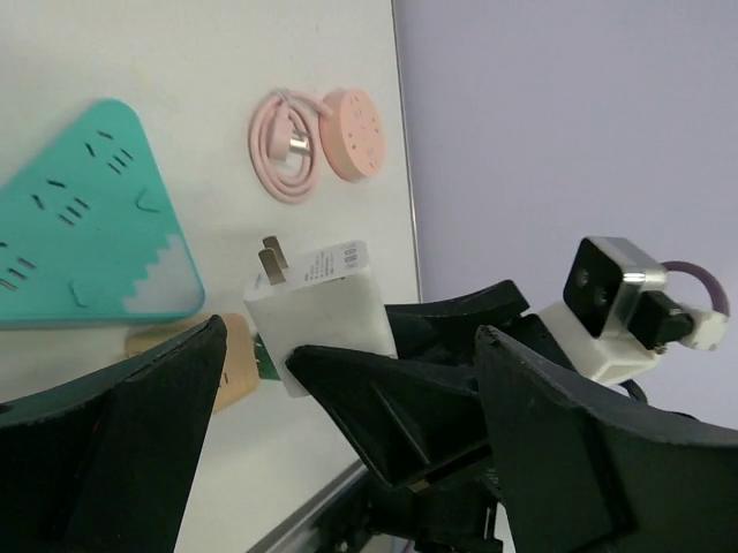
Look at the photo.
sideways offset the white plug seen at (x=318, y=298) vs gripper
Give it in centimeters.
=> About 1.4 centimetres left, I think.
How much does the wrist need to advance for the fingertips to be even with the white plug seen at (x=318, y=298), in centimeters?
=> About 2.7 centimetres.
